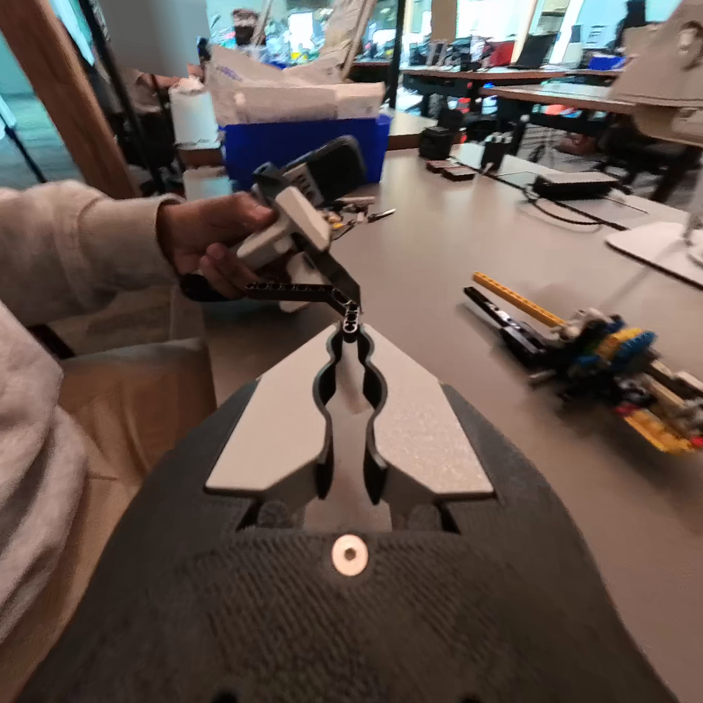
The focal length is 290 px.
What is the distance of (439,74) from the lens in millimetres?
2128

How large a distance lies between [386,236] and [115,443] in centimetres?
38.1

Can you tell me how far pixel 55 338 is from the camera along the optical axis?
0.62 metres

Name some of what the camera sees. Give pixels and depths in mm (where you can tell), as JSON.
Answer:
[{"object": "power adapter", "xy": [570, 182], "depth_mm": 523}, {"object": "blue bin", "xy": [304, 148]}, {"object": "black bent lego beam", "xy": [293, 291], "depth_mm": 170}, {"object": "part-built lego model", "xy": [593, 350], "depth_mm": 208}]

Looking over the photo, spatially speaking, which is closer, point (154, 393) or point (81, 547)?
point (81, 547)

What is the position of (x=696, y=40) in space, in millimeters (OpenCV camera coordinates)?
(348, -314, 298)

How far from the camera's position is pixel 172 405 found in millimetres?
275

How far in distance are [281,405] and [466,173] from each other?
0.68 metres

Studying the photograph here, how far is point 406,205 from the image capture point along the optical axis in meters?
0.50

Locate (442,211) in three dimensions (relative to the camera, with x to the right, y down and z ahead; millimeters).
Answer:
(149, -229, 482)

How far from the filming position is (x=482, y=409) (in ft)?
0.71

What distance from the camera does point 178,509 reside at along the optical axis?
0.197 feet

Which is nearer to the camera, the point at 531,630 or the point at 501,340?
the point at 531,630

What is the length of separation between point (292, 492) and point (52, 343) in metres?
0.82

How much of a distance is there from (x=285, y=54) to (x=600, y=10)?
15.792 feet

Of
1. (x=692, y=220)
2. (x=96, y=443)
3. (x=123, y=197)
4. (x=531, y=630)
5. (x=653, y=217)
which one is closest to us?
(x=531, y=630)

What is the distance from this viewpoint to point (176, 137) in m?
0.70

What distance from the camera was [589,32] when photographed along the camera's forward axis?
4.65 m
